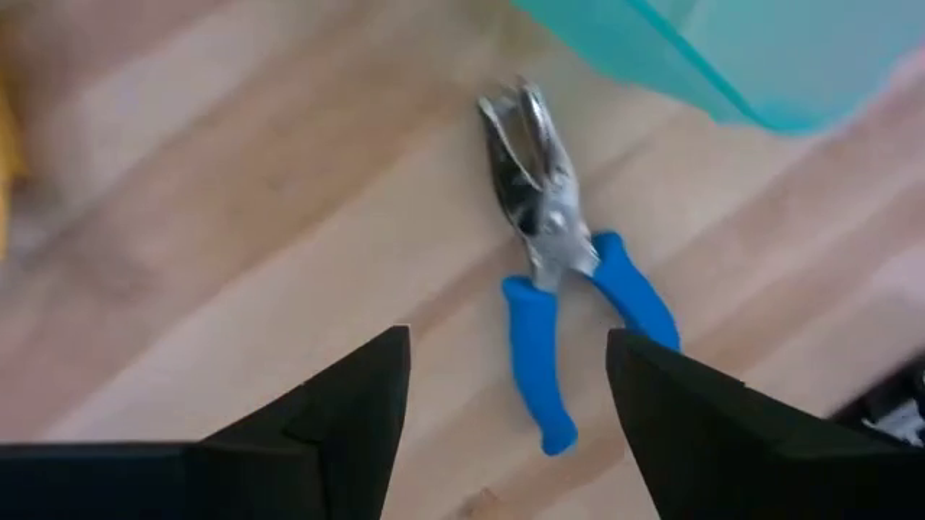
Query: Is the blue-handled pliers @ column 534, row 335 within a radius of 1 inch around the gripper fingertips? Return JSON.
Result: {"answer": false}
